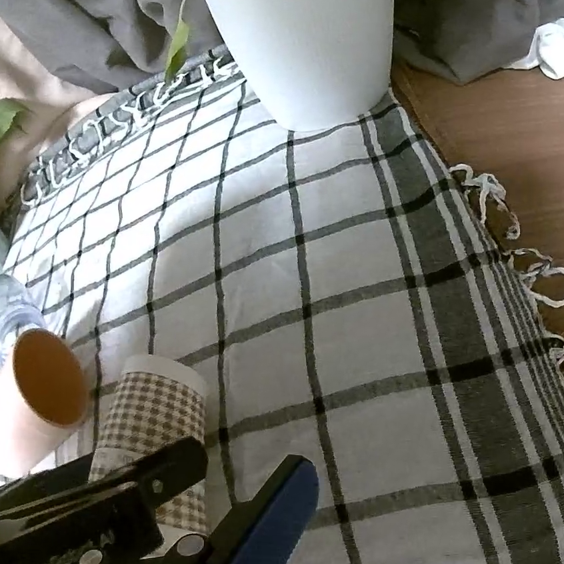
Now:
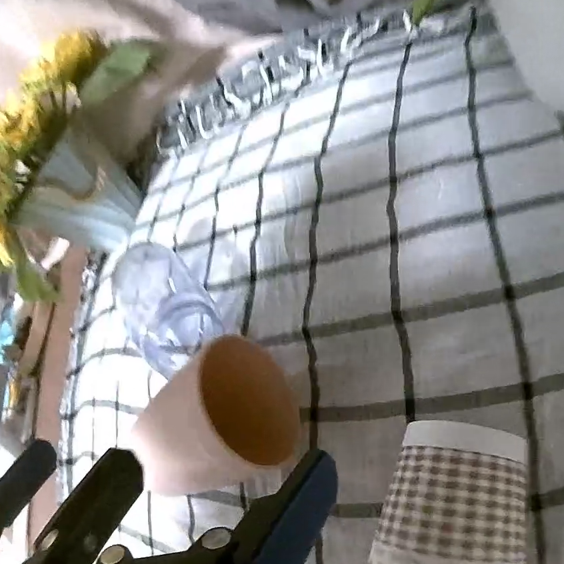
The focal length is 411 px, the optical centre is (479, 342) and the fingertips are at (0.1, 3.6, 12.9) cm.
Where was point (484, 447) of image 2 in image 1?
[167, 372]
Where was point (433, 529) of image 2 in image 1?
[126, 430]
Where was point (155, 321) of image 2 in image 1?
[1, 331]
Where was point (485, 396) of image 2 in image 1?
[196, 356]
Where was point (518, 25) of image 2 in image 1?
[247, 61]
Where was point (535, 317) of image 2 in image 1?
[233, 289]
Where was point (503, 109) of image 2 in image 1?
[251, 134]
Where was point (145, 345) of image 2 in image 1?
out of view
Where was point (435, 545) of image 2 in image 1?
[127, 442]
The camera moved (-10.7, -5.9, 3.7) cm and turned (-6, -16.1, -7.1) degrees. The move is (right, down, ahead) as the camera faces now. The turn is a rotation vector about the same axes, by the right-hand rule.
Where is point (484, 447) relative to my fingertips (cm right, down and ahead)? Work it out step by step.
Match in image 1: (167, 372)
Lens distortion: too large to triangulate
Estimated depth ≈ 15.0 cm
Right of the camera = (x - centre x) * depth / focal length = (484 - 479) * 15.0 / 411 = 0.2 cm
Down from the camera = (y - centre y) * depth / focal length = (447 - 342) * 15.0 / 411 = 3.8 cm
From the fingertips = (right, down, depth) - fingertips = (0.2, 3.8, 15.0) - (0.1, 3.6, 12.9) = (0.1, 0.2, 2.1) cm
Between the fingers? no
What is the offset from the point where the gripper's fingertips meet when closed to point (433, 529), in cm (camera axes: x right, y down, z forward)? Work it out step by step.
Match in image 1: (126, 430)
Lens distortion: noticeable, but triangulation still works here
With the camera's turn undone = (126, 430) rotated by (6, 16.1, 7.1) degrees = (290, 345)
Shift in y = 345 - 529 = -184 px
Pixels from centre = 345 - 342 = 3 px
Depth = (focal length * move down - pixels from centre * move ahead) / shift = (411 * (-5.9) - 3 * 3.7) / (-184) = (-2424.9 - 11.1) / (-184) = -2436 / (-184) = 13.2 cm
Right of the camera ≈ -1.6 cm
Down from the camera ≈ 6.5 cm
From the fingertips = (right, down, depth) - fingertips = (-1.6, 6.5, 13.2) - (0.1, 3.6, 12.9) = (-1.7, 2.9, 0.3) cm
Between the fingers? no
